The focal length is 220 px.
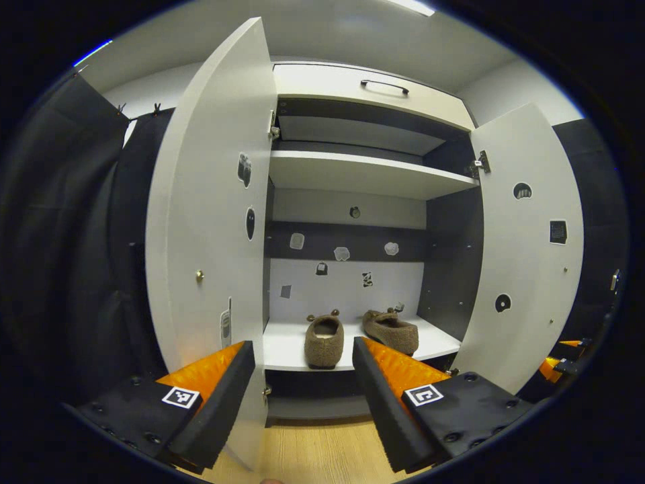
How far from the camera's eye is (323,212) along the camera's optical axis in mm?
637

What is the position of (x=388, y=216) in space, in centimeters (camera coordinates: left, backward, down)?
(-21.1, -66.3, -9.4)

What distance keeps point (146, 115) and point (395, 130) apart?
118.3 cm

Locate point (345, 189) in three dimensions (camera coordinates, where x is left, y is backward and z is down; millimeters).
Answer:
(-69, -623, -176)

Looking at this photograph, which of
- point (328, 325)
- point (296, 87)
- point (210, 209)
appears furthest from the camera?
point (328, 325)

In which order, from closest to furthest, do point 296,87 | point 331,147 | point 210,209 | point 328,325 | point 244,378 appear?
point 244,378
point 210,209
point 296,87
point 328,325
point 331,147

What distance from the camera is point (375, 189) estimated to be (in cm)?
60.7

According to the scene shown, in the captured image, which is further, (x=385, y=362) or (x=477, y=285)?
(x=477, y=285)

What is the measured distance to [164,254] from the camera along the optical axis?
0.086m

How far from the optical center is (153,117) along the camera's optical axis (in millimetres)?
658

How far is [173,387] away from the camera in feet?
0.195

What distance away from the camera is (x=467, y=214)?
48.7 cm

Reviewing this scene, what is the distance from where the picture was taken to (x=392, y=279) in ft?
2.189

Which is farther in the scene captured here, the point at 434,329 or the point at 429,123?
the point at 434,329

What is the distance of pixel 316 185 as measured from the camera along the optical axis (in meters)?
0.588

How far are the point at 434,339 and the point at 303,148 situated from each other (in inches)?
29.31

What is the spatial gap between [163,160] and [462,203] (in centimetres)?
64.1

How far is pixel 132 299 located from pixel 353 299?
868 millimetres

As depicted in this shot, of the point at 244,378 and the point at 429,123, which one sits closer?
the point at 244,378

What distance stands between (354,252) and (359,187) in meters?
0.221

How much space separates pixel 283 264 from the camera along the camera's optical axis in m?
0.623

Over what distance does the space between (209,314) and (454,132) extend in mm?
664

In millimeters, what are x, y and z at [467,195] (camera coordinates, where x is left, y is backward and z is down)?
(-400, -478, -142)
